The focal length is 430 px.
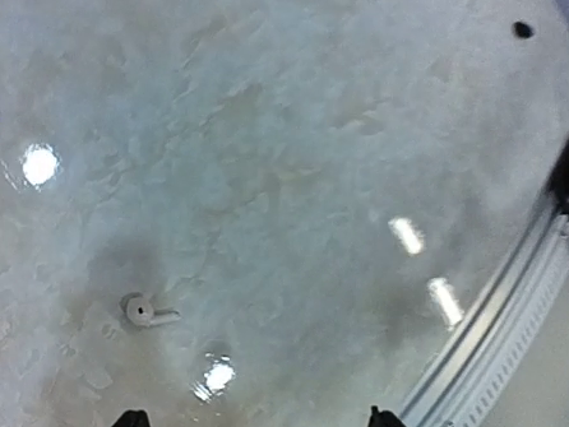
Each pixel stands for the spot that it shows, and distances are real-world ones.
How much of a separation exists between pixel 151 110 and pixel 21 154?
0.274 ft

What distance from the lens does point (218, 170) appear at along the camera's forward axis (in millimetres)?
272

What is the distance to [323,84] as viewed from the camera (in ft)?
1.011

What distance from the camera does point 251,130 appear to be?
0.925 ft

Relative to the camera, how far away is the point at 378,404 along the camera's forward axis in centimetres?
33.2

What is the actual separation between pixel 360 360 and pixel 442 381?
107mm

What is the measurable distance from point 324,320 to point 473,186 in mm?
197

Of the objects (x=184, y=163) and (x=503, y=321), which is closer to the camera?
(x=184, y=163)

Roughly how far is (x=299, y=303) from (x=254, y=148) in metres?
0.111

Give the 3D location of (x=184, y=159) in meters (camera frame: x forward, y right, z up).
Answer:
(0.261, -0.061, 0.033)

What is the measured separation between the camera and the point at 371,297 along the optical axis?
0.327 meters

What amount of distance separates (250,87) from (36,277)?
0.595 ft

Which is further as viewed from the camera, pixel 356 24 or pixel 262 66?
pixel 356 24

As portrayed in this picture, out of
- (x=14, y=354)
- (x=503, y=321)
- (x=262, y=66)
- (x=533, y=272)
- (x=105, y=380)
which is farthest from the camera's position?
(x=533, y=272)

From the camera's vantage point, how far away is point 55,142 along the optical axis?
0.225 meters

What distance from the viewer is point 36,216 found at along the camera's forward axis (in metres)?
0.220

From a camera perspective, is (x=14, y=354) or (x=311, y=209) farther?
(x=311, y=209)

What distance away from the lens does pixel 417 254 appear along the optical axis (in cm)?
34.9

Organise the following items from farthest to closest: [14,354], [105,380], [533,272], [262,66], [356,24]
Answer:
[533,272] > [356,24] > [262,66] > [105,380] > [14,354]

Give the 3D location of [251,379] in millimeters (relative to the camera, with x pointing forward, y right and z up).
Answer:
(281, -21, -113)

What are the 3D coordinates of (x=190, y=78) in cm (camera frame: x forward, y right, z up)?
(26.3, -5.9, 8.6)

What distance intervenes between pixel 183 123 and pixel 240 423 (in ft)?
0.676

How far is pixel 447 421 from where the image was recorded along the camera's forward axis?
1.224 feet
